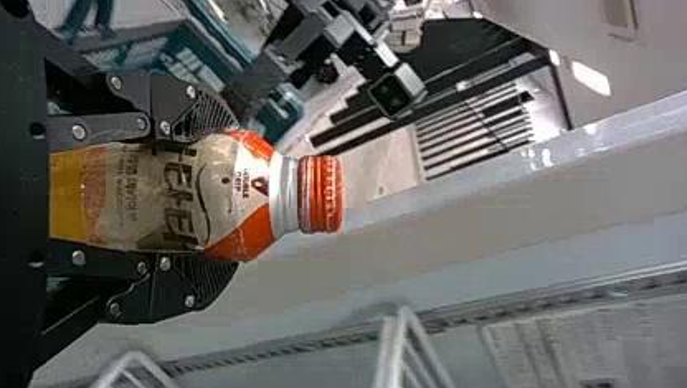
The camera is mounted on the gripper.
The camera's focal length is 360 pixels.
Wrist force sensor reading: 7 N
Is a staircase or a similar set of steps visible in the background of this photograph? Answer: Yes, it is.
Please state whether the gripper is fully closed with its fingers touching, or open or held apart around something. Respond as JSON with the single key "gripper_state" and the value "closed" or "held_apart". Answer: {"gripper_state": "held_apart"}
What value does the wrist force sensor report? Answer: 7 N
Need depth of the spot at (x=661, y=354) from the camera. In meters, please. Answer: 0.231
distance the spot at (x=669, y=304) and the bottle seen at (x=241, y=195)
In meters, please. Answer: 0.255
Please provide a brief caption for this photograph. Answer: Robotic gripper holding a bottle indoors
